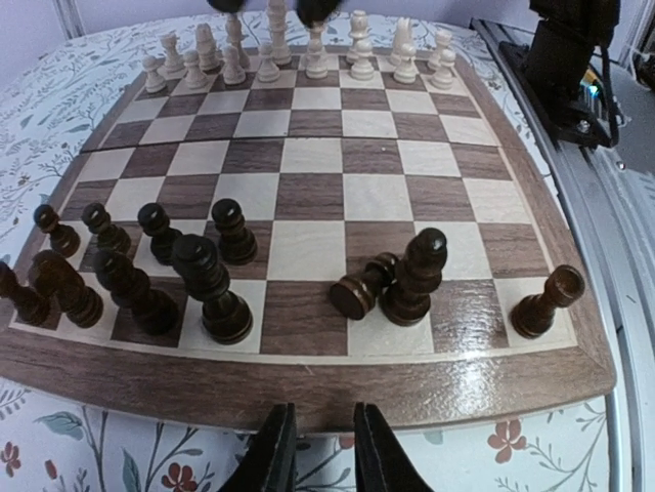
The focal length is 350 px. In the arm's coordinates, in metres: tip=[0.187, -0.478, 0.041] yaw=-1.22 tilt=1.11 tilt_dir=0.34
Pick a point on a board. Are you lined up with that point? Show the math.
Board: at (338, 164)
Going straight down, the gripper lands at: (325, 422)
Error right in the picture ≈ 0.006 m
Error up in the picture ≈ 0.118 m
Picture right, in the arm's axes = (cos(yaw), sin(yaw)) = (cos(-1.22), sin(-1.22)) = (0.344, -0.939)
Picture up, in the arm's axes = (-sin(yaw), cos(yaw)) = (0.939, 0.344)
Move = error right × picture right + error up × picture up = 0.006 × (0.344, -0.939) + 0.118 × (0.939, 0.344) = (0.113, 0.035) m
Target = tip + move = (0.187, -0.478) + (0.113, 0.035) = (0.300, -0.443) m
Distance to move = √(0.113² + 0.035²) = 0.118 m
Lined up (within 0.02 m)? 0.118 ≥ 0.02, so no
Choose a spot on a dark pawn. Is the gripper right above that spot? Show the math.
Dark pawn: at (64, 238)
Going straight down, the gripper lands at: (325, 422)
Error right in the picture ≈ -0.123 m
Error up in the picture ≈ 0.066 m
Picture right, in the arm's axes = (cos(yaw), sin(yaw)) = (cos(-1.22), sin(-1.22)) = (0.344, -0.939)
Picture up, in the arm's axes = (-sin(yaw), cos(yaw)) = (0.939, 0.344)
Move = error right × picture right + error up × picture up = -0.123 × (0.344, -0.939) + 0.066 × (0.939, 0.344) = (0.020, 0.138) m
Target = tip + move = (0.187, -0.478) + (0.020, 0.138) = (0.207, -0.340) m
Distance to move = √(0.020² + 0.138²) = 0.139 m
Lined up (within 0.02 m)? 0.139 ≥ 0.02, so no
